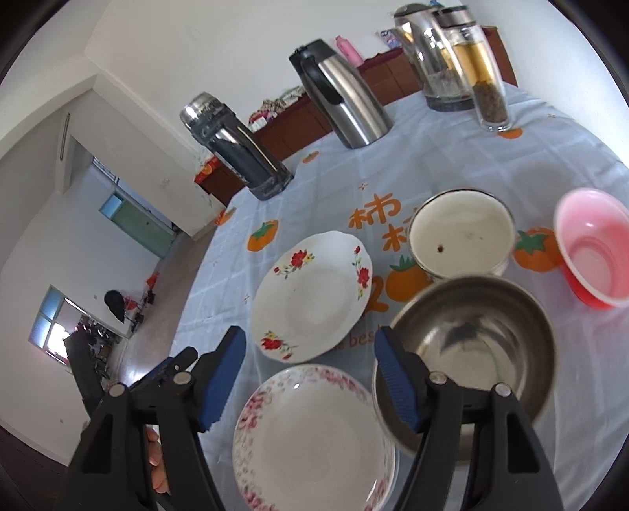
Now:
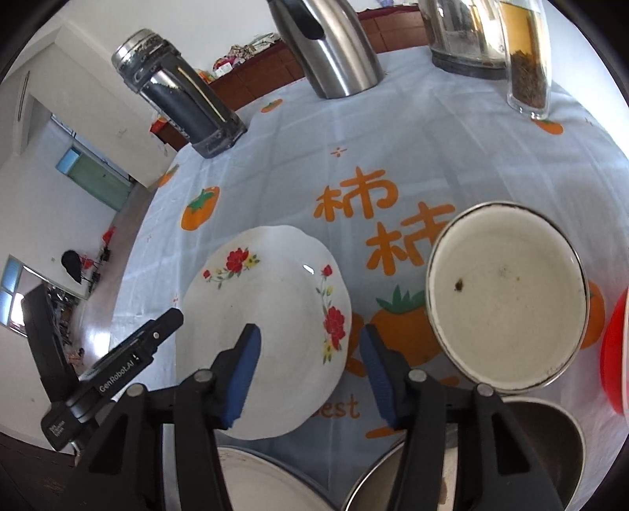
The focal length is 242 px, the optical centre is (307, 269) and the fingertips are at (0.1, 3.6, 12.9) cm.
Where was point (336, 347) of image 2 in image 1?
[364, 286]
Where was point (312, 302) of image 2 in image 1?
[350, 272]
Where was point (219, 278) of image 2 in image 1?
[285, 272]
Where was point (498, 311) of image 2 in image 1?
[470, 259]
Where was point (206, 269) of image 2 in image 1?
[276, 266]
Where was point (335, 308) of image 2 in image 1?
[363, 267]
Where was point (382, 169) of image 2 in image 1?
[390, 193]
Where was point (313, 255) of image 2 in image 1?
[349, 244]
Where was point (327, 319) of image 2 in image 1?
[359, 276]
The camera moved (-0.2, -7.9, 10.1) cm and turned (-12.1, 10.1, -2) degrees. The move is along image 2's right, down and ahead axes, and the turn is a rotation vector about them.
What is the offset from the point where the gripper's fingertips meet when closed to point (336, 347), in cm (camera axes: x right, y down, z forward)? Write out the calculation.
In image 1: (364, 286)
Lens distortion: small
Without the rotation = (364, 286) rotated by (12.1, -10.1, 2) degrees = (321, 236)
Disparity in y = 236 - 347 = -111 px
Pixels from centre = 236 - 269 = -33 px
Depth = (focal length * move down - pixels from centre * move ahead) / disparity = (242 * (-7.9) - (-33) * 10.1) / (-111) = (-1911.8 - (-333.3)) / (-111) = -1578.5 / (-111) = 14.2 cm
Right of the camera ~ 1.8 cm
Down from the camera ~ 4.8 cm
From the fingertips = (right, down, depth) - fingertips = (1.8, 4.8, 14.2) - (0.1, 3.6, 12.9) = (1.7, 1.2, 1.3) cm
Would closing now pinch that exact spot? maybe
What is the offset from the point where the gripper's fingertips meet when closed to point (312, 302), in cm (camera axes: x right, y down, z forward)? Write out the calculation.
In image 1: (350, 272)
Lens distortion: small
Without the rotation = (350, 272) rotated by (12.1, -10.1, 2) degrees = (308, 221)
Disparity in y = 221 - 302 = -81 px
Pixels from centre = 221 - 269 = -48 px
Depth = (focal length * move down - pixels from centre * move ahead) / disparity = (242 * (-7.9) - (-48) * 10.1) / (-81) = (-1911.8 - (-484.8)) / (-81) = -1427 / (-81) = 17.6 cm
Right of the camera = (x - centre x) * depth / focal length = (312 - 307) * 17.6 / 242 = 0.4 cm
Down from the camera = (y - centre y) * depth / focal length = (302 - 269) * 17.6 / 242 = 2.4 cm
From the fingertips = (right, down, depth) - fingertips = (0.4, 2.4, 17.6) - (0.1, 3.6, 12.9) = (0.3, -1.2, 4.7) cm
Would closing now pinch that exact spot? no
